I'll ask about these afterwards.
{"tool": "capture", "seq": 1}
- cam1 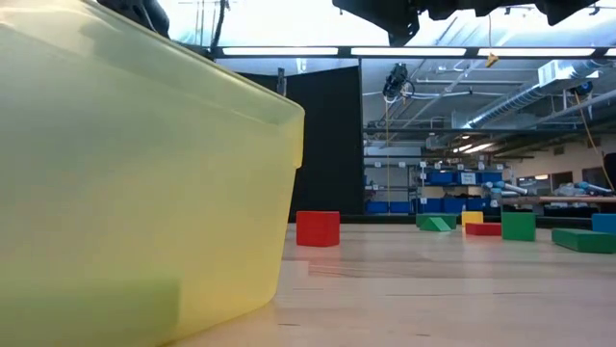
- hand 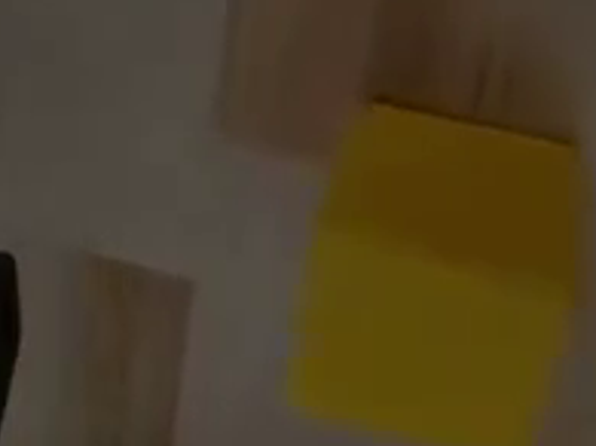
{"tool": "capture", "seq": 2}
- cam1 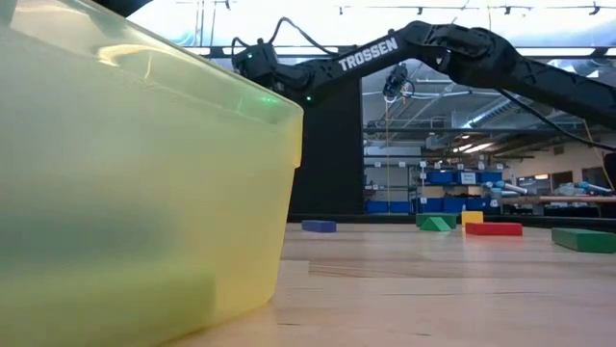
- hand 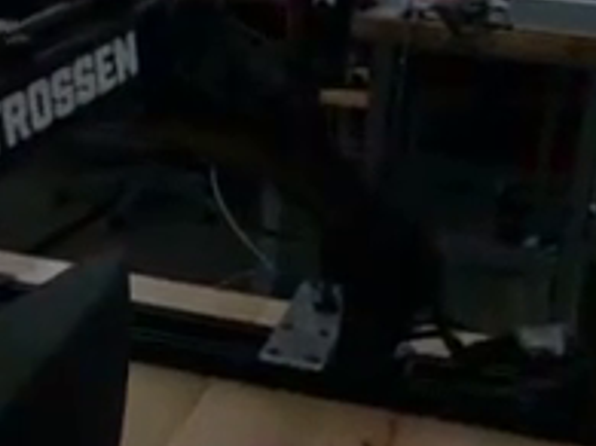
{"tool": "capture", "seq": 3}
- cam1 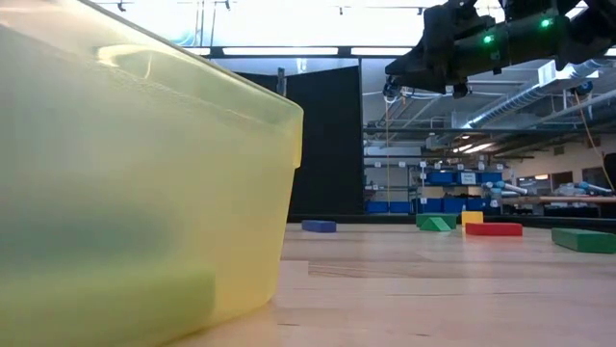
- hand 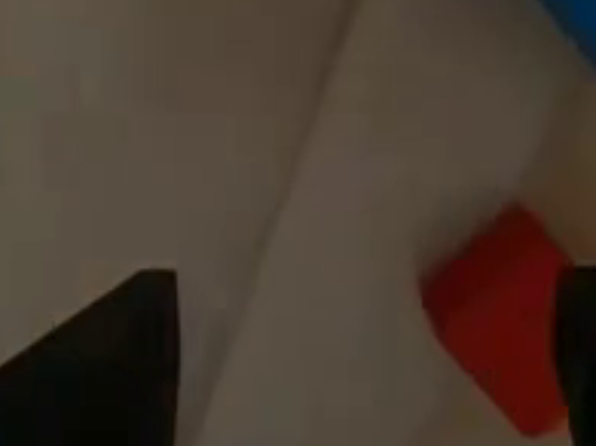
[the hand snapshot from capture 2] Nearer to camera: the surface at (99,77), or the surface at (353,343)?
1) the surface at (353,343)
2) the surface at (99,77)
2
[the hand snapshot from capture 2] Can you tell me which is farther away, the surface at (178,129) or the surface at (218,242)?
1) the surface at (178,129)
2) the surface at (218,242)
2
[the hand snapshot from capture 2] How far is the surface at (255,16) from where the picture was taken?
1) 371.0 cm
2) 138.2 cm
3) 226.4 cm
1
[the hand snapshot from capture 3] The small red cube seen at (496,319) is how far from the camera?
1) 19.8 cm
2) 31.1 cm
1
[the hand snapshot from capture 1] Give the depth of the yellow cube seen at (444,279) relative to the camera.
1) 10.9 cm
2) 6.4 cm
1
